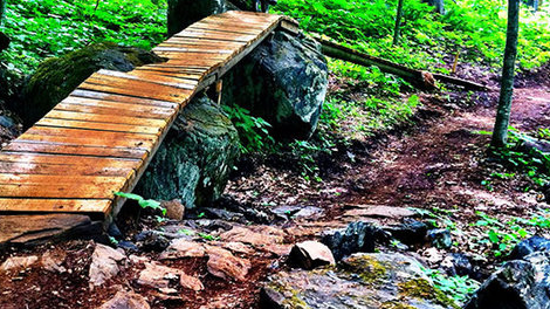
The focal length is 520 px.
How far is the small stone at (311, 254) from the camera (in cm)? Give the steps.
Opposite edges: (287, 259), (333, 253)
Physical span ≈ 34.0 cm
Apparent span = √((333 - 287)² + (259 - 253)²) = 46 px
Depth = focal length × physical span / apparent span = 520 × 34.0 / 46 = 384.3 cm
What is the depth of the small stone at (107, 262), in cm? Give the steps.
Opposite edges: (108, 245), (93, 286)
Physical span ≈ 27.6 cm
Apparent span = √((108 - 93)² + (286 - 245)²) = 44 px
Depth = focal length × physical span / apparent span = 520 × 27.6 / 44 = 326.2 cm
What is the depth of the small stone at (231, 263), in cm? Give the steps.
Opposite edges: (207, 251), (250, 267)
Physical span ≈ 33.3 cm
Apparent span = √((250 - 207)² + (267 - 251)²) = 46 px
Depth = focal length × physical span / apparent span = 520 × 33.3 / 46 = 376.4 cm
